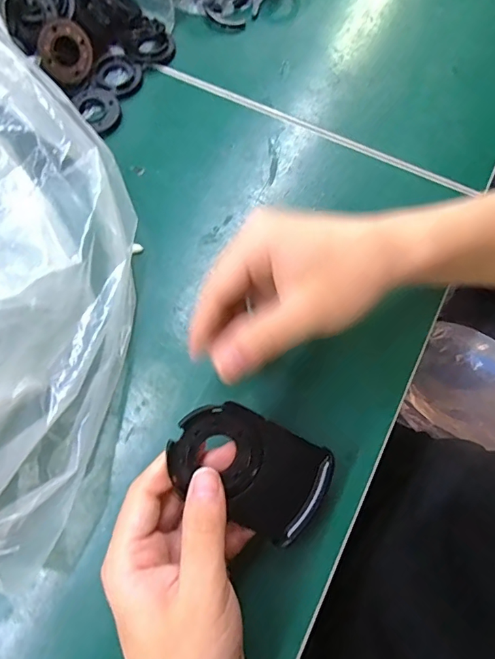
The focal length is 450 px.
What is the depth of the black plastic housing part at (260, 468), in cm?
24.7
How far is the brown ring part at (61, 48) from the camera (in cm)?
36.7
